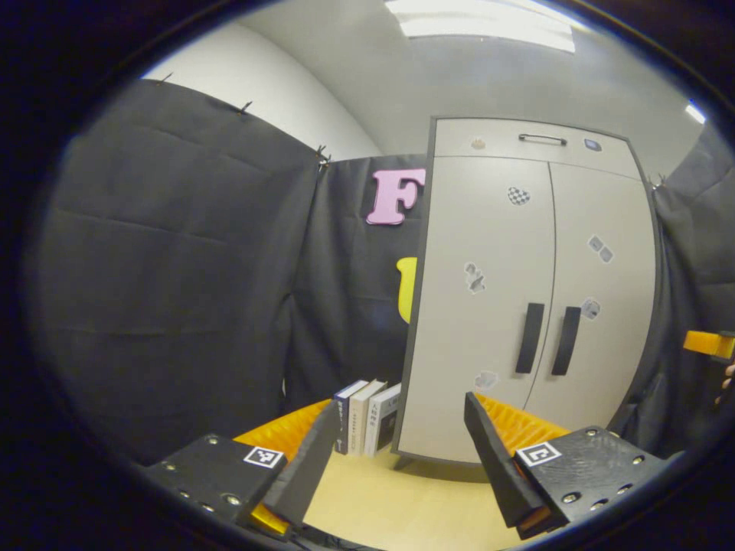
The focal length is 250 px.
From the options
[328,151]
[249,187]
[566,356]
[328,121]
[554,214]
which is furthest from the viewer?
[328,121]

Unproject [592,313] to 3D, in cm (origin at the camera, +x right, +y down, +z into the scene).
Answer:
(46.6, 9.0, 34.2)

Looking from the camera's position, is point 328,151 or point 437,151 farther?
point 328,151

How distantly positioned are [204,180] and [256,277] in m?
0.59

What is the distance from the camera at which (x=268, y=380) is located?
1077 millimetres

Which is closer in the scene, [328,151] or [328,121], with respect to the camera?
[328,151]

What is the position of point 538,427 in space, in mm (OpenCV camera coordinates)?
(82, 88, 77)

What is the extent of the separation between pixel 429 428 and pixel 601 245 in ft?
2.12

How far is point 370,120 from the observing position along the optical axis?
2183 millimetres

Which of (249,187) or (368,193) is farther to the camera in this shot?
(368,193)

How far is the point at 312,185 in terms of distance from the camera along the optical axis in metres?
1.33

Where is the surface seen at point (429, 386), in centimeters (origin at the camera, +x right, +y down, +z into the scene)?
(13.6, 29.2, 49.9)

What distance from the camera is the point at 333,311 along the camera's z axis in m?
1.18

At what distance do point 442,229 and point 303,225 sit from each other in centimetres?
96.0

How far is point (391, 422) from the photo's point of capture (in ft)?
2.23

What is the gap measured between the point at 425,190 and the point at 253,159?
3.290 feet

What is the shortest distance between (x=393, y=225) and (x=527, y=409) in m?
1.00

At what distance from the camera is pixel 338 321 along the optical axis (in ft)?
3.85

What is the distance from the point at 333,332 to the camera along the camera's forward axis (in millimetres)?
1173

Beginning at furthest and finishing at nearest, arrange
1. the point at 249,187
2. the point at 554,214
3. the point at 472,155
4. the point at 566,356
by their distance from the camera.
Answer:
1. the point at 249,187
2. the point at 472,155
3. the point at 554,214
4. the point at 566,356

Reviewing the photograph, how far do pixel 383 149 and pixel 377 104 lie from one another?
744mm

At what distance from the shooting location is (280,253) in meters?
1.19

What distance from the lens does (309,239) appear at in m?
1.27
